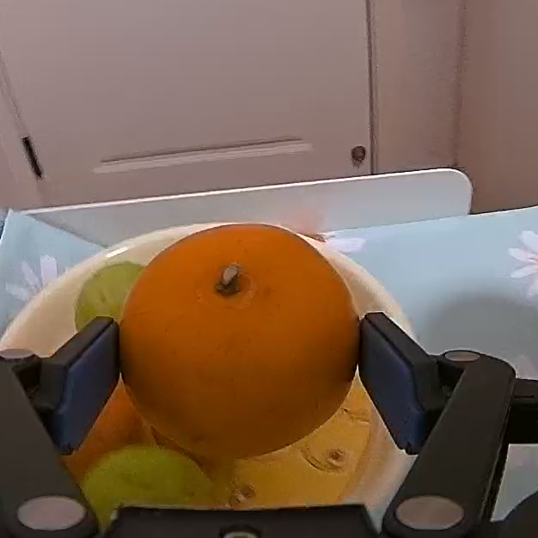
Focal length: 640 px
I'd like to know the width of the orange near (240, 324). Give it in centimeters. Just about 5.4 centimeters.
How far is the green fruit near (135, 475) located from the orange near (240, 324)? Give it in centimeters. The distance is about 11.6 centimeters.
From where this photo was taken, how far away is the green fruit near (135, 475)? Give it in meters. Close to 0.210 meters.
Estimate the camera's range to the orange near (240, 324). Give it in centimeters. Estimated at 13.0 centimeters.
